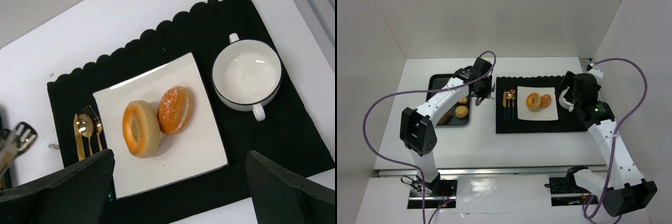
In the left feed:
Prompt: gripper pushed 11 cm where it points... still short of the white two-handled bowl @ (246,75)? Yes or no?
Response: yes

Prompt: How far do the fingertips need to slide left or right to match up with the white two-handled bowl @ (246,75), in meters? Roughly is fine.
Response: right: 0.11 m

